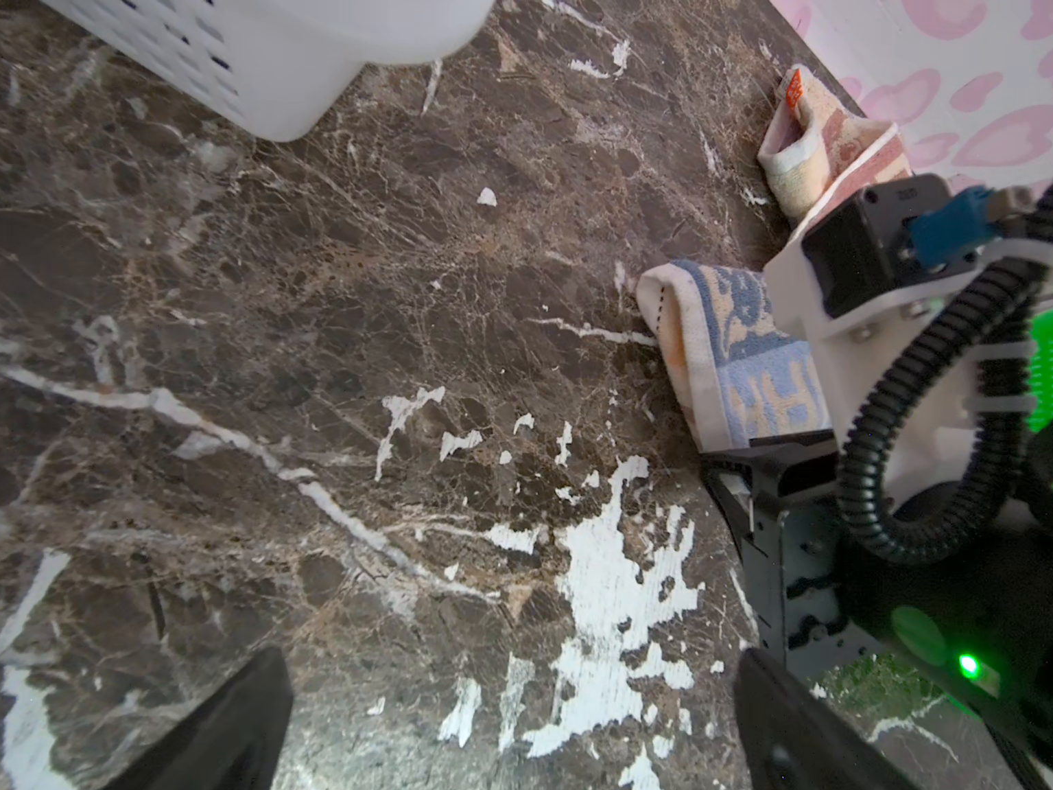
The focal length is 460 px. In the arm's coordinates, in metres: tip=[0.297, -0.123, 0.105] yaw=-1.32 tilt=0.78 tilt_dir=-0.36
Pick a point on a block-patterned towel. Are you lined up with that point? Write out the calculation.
Block-patterned towel: pixel (741, 370)
Where the gripper would land, going straight down: (376, 590)
Offset right in the image ≈ 0.184 m
Offset up in the image ≈ 0.093 m
Image right, in the arm's axes = (cos(yaw), sin(yaw)) = (cos(-1.32), sin(-1.32)) = (0.248, -0.969)
Image up, in the arm's axes = (-sin(yaw), cos(yaw)) = (0.969, 0.248)
Move = offset right × image right + offset up × image up = 0.184 × (0.248, -0.969) + 0.093 × (0.969, 0.248) = (0.136, -0.155) m
Goal = tip + move = (0.297, -0.123) + (0.136, -0.155) = (0.433, -0.278) m
Length of the move = √(0.136² + (-0.155)²) = 0.206 m
Lined up (within 0.02 m)? 0.206 ≥ 0.02, so no
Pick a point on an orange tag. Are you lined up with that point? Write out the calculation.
Orange tag: pixel (796, 81)
Where the gripper would land, going straight down: (376, 590)
Offset right in the image ≈ 0.284 m
Offset up in the image ≈ 0.308 m
Image right, in the arm's axes = (cos(yaw), sin(yaw)) = (cos(-1.32), sin(-1.32)) = (0.248, -0.969)
Image up, in the arm's axes = (-sin(yaw), cos(yaw)) = (0.969, 0.248)
Move = offset right × image right + offset up × image up = 0.284 × (0.248, -0.969) + 0.308 × (0.969, 0.248) = (0.369, -0.199) m
Goal = tip + move = (0.297, -0.123) + (0.369, -0.199) = (0.666, -0.322) m
Length of the move = √(0.369² + (-0.199)²) = 0.419 m
Lined up (within 0.02 m)? 0.419 ≥ 0.02, so no
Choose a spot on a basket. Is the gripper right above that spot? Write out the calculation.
Basket: pixel (265, 61)
Where the gripper would land, going straight down: (376, 590)
Offset right in the image ≈ -0.051 m
Offset up in the image ≈ 0.136 m
Image right, in the arm's axes = (cos(yaw), sin(yaw)) = (cos(-1.32), sin(-1.32)) = (0.248, -0.969)
Image up, in the arm's axes = (-sin(yaw), cos(yaw)) = (0.969, 0.248)
Move = offset right × image right + offset up × image up = -0.051 × (0.248, -0.969) + 0.136 × (0.969, 0.248) = (0.119, 0.083) m
Goal = tip + move = (0.297, -0.123) + (0.119, 0.083) = (0.416, -0.040) m
Length of the move = √(0.119² + 0.083²) = 0.145 m
Lined up (within 0.02 m)? 0.145 ≥ 0.02, so no
